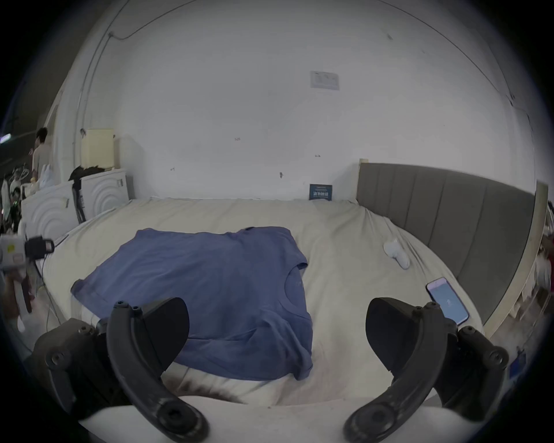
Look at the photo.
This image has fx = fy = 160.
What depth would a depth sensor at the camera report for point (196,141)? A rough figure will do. 46 inches
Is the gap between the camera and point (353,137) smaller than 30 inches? No
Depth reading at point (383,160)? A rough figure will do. 43 inches
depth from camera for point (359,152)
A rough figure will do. 43 inches
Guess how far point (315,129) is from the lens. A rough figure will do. 42 inches
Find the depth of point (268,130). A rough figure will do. 43 inches
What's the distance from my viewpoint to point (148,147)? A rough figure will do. 47 inches
